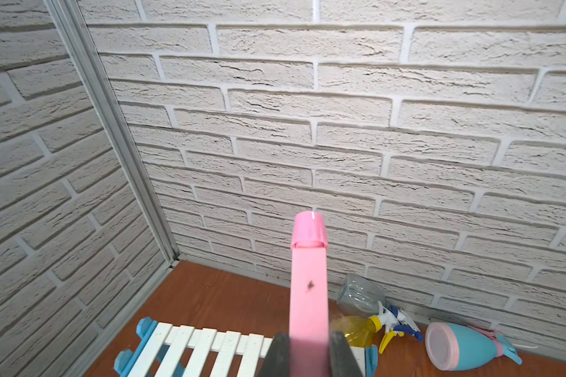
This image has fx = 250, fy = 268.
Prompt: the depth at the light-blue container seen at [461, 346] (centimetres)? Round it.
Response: The depth is 51 cm.

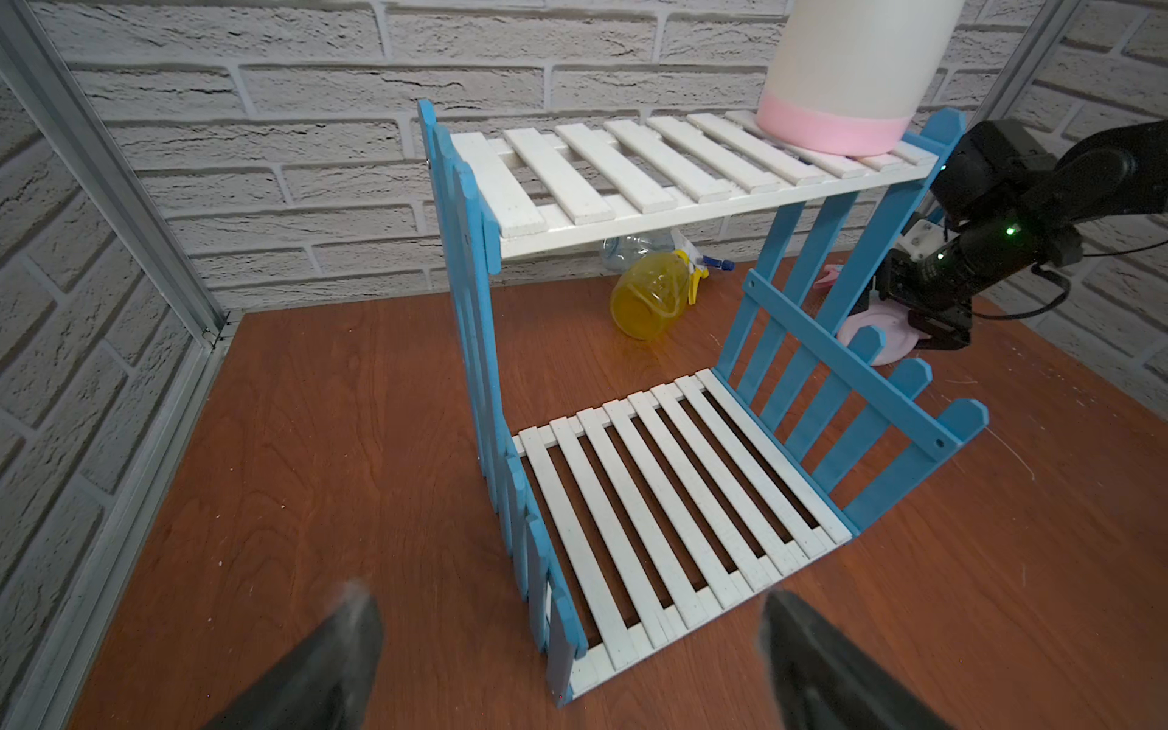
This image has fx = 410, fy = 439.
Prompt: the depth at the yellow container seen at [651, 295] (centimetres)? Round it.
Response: The depth is 52 cm.

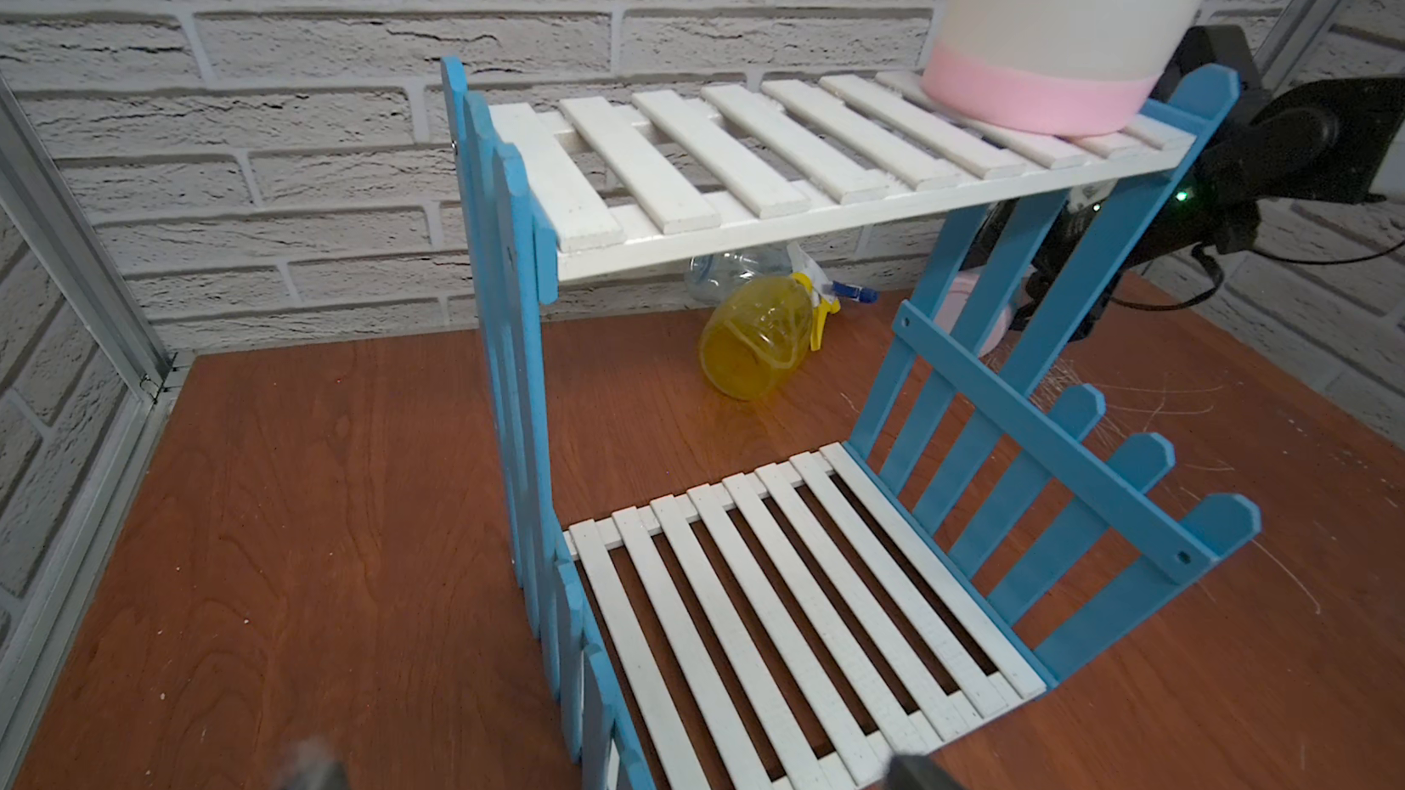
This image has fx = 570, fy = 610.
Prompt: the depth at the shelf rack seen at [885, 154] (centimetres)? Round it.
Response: The depth is 20 cm.

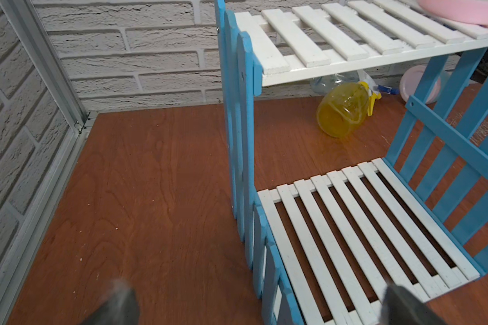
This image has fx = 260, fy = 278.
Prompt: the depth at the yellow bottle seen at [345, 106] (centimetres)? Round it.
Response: The depth is 52 cm.

